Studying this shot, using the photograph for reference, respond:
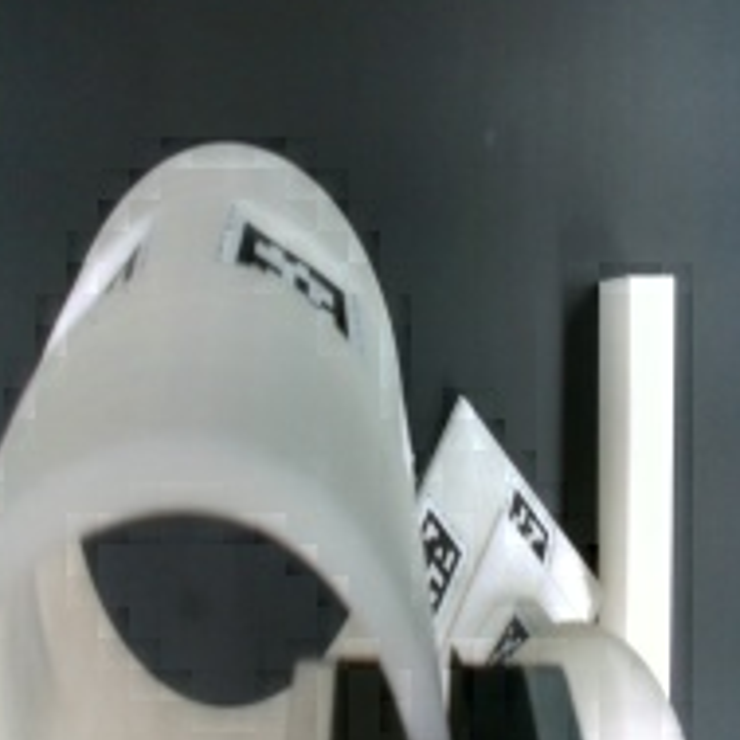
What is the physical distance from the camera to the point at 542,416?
11.70 inches

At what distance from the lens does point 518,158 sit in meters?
0.294

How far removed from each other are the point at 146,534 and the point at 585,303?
215mm

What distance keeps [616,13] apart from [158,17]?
0.213 m

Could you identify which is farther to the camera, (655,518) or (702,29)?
(702,29)

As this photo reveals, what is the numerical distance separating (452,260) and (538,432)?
0.063 metres

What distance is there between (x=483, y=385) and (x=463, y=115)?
0.073 m

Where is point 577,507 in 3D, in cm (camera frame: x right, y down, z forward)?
(10.1, 3.8, 29.9)

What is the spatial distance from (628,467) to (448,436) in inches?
3.11

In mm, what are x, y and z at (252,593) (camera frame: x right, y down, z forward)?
(-54, 58, 288)

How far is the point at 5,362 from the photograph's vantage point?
27.8cm

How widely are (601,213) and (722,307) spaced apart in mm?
68

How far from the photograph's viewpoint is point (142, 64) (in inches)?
11.05

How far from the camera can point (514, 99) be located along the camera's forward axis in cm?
29.3

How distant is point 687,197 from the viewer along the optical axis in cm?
30.0

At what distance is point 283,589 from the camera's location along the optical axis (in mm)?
289

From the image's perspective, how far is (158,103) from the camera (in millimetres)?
281

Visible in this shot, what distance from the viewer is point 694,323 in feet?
0.991

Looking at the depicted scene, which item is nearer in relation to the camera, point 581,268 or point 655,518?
point 655,518

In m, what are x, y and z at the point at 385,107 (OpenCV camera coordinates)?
(0.007, -0.069, 0.289)
